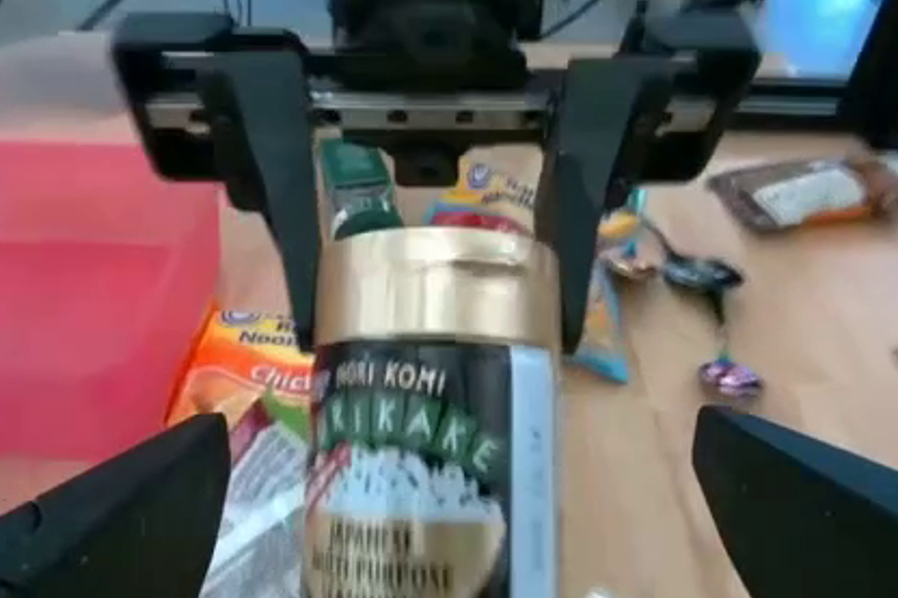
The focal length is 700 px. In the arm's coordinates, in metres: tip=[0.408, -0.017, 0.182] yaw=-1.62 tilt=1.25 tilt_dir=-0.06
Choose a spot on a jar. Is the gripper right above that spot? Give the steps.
Jar: pixel (419, 497)
Going straight down, the gripper lands at: (441, 562)
Offset right in the image ≈ -0.004 m
Offset up in the image ≈ 0.010 m
Image right, in the arm's axes = (cos(yaw), sin(yaw)) = (cos(-1.62), sin(-1.62)) = (-0.049, -0.999)
Image up, in the arm's axes = (-sin(yaw), cos(yaw)) = (0.999, -0.049)
Move = offset right × image right + offset up × image up = -0.004 × (-0.049, -0.999) + 0.010 × (0.999, -0.049) = (0.010, 0.004) m
Goal = tip + move = (0.408, -0.017) + (0.010, 0.004) = (0.418, -0.013) m
Length of the move = √(0.010² + 0.004²) = 0.011 m
Lined up (within 0.02 m)? 0.011 < 0.02, so yes
